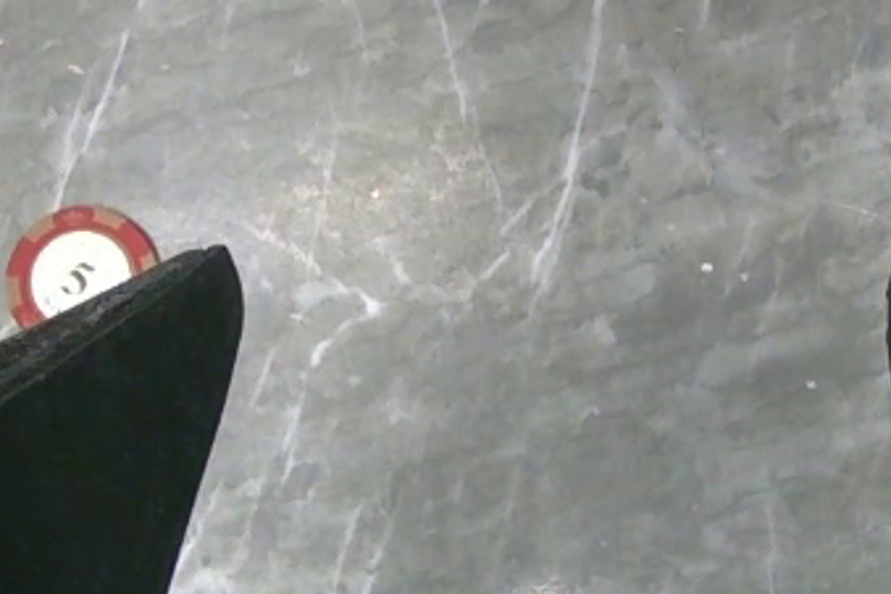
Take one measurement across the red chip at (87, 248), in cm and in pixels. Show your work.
True size ≈ 3.8 cm
Opposite edges: (5, 289), (134, 225)
Size in pixels = sqrt((134 - 5)^2 + (289 - 225)^2) = 144 px
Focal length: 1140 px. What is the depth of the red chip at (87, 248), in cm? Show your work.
Distance from the camera = focal length * true size / size in pixels = 1140 * 3.8 / 144 = 30.1 cm
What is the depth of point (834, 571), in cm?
31.7
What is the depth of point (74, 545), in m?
0.103
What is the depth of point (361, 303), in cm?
31.3
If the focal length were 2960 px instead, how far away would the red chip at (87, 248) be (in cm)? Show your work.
Distance from the camera = focal length * true size / size in pixels = 2960 * 3.8 / 144 = 78.1 cm
